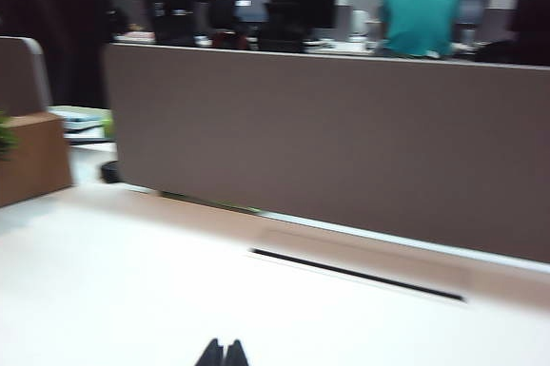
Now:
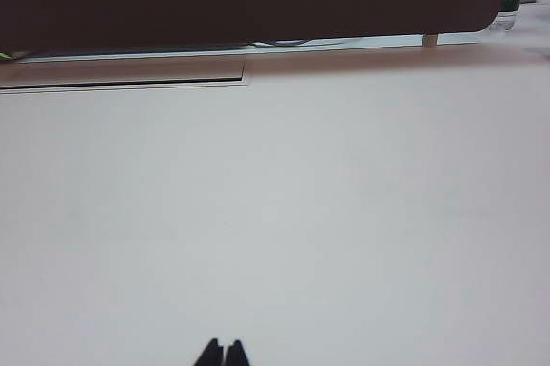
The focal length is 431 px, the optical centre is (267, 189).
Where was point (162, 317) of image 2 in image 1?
out of view
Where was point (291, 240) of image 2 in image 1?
out of view
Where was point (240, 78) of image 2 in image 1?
[461, 296]
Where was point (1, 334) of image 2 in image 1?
out of view
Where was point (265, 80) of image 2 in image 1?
[490, 308]
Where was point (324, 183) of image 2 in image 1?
out of view
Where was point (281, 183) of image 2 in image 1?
out of view
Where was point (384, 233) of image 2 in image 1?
out of view
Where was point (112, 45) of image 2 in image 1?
[344, 225]
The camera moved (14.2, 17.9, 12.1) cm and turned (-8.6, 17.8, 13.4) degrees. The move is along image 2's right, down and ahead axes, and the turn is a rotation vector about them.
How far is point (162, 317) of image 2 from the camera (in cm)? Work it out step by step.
Same point in image 1: out of view, so can't triangulate
Estimated depth ≈ 27.8 cm
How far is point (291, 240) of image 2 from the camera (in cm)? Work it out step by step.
Same point in image 1: out of view, so can't triangulate
Estimated depth ≈ 33.7 cm
